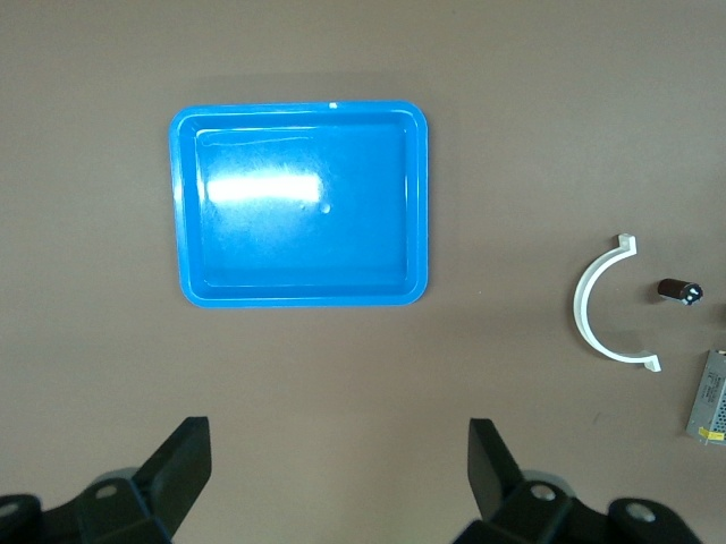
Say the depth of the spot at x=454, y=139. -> I'd say 58.7 cm.
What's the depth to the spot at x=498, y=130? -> I'd estimate 58.5 cm.
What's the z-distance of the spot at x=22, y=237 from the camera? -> 60.8 cm or so.
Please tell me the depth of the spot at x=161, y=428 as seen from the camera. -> Looks like 64.8 cm.
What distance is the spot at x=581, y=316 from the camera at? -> It's about 60.0 cm away.
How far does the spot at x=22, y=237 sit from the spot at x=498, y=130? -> Roughly 67.2 cm.
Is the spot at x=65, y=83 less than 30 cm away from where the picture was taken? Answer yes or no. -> no
